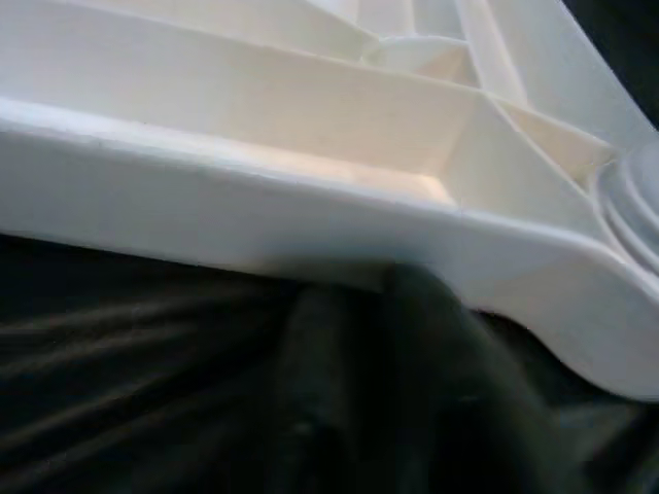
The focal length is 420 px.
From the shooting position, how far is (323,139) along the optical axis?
0.122 meters

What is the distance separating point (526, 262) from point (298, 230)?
0.043 meters

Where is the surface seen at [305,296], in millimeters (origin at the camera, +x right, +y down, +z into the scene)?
(-5, 10, 80)

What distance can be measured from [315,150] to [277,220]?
0.057 m

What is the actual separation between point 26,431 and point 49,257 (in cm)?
3.4

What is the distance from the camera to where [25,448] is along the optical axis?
69 millimetres

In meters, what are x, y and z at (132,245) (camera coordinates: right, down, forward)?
(-0.039, 0.001, 0.082)

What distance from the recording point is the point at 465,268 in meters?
0.081

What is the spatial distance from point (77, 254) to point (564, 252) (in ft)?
0.315

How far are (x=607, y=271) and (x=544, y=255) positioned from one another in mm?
11

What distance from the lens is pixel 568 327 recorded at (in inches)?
3.52

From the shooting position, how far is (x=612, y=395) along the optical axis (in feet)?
0.331

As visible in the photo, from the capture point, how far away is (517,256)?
77 mm

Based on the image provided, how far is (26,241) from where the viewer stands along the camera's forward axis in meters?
0.089

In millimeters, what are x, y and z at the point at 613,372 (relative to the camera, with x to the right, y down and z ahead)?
(63, 29, 92)

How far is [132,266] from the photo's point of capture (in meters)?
0.086

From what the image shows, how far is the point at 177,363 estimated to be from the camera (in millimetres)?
83
